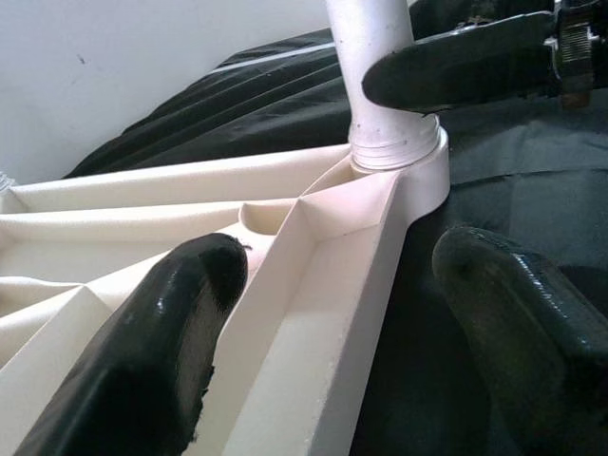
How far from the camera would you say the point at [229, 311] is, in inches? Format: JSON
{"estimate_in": 3.8}

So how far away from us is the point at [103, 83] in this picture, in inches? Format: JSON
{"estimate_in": 22.7}

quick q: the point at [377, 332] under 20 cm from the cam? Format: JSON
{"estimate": true}

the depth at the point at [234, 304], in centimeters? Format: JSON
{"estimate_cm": 9.9}

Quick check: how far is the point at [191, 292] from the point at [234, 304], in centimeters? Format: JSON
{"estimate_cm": 3.1}

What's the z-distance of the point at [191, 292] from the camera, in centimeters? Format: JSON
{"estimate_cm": 6.9}

